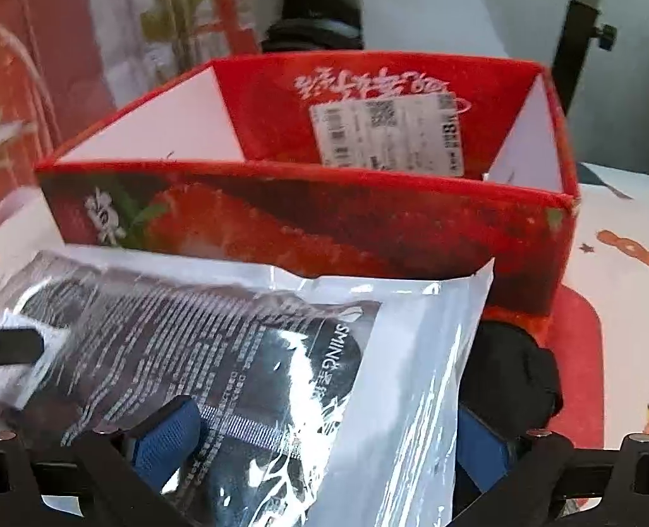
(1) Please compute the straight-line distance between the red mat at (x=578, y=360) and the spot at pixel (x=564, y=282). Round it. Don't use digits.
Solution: three inches
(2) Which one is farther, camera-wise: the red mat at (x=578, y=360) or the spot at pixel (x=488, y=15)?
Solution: the spot at pixel (x=488, y=15)
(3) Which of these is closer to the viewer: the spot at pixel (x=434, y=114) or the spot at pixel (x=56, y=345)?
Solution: the spot at pixel (x=56, y=345)
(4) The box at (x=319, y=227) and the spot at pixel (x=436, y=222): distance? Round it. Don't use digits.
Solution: two inches
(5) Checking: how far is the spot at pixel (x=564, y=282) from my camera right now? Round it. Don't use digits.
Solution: twelve inches
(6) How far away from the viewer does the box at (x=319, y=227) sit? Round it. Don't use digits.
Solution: eight inches
